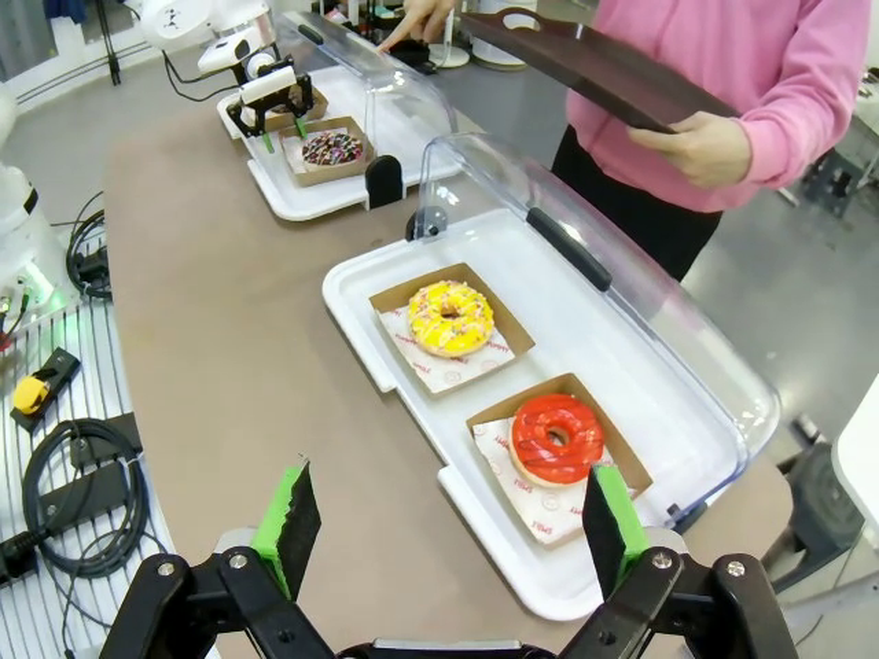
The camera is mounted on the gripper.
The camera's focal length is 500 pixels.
How much jaw opening does the yellow donut @ (449,315) require (centimetres)? Round it. Don't use digits.
=> nine centimetres
Find the distance between the red donut @ (556,438) and the yellow donut @ (449,315). I need it in centimetres. Round it. Don't use digits.
=> eighteen centimetres
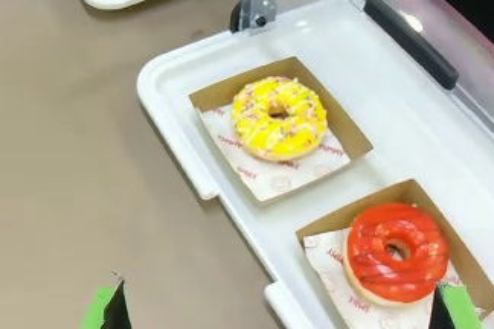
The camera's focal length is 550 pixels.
Find the distance between the red-iced donut @ (395,262) and the yellow donut @ (276,114). I need it in centimetres. Round it. Don't use digits.
=> nineteen centimetres
